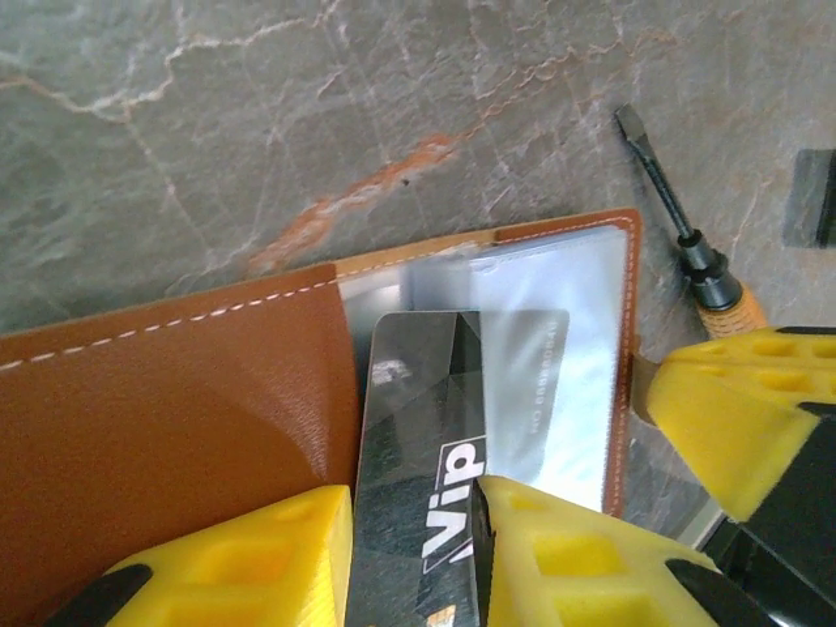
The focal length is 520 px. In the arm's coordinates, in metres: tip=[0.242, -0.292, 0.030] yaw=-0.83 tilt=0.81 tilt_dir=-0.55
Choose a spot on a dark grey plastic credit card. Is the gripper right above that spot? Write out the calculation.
Dark grey plastic credit card: at (431, 393)
Spot straight below the gripper: (401, 494)
Gap right in the picture ≈ 0.008 m
Gap up in the picture ≈ 0.019 m
Picture right, in the arm's axes = (cos(yaw), sin(yaw)) = (cos(-0.83), sin(-0.83)) = (0.675, -0.738)
Picture up, in the arm's axes = (-sin(yaw), cos(yaw)) = (0.738, 0.675)
Move = gap right × picture right + gap up × picture up = 0.008 × (0.675, -0.738) + 0.019 × (0.738, 0.675) = (0.019, 0.007) m
Goal = tip + move = (0.242, -0.292) + (0.019, 0.007) = (0.261, -0.285) m
Distance to move = √(0.019² + 0.007²) = 0.02025 m
Lined up (within 0.02 m)? 0.02025 ≥ 0.02, so no
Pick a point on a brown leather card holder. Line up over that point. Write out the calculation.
Brown leather card holder: at (171, 393)
Spot straight below the gripper: (401, 494)
Gap right in the picture ≈ -0.036 m
Gap up in the picture ≈ 0.030 m
Picture right, in the arm's axes = (cos(yaw), sin(yaw)) = (cos(-0.83), sin(-0.83)) = (0.675, -0.738)
Picture up, in the arm's axes = (-sin(yaw), cos(yaw)) = (0.738, 0.675)
Move = gap right × picture right + gap up × picture up = -0.036 × (0.675, -0.738) + 0.030 × (0.738, 0.675) = (-0.002, 0.047) m
Goal = tip + move = (0.242, -0.292) + (-0.002, 0.047) = (0.240, -0.245) m
Distance to move = √((-0.002)² + 0.047²) = 0.047 m
Lined up to begin with (within 0.02 m)? 0.047 ≥ 0.02, so no
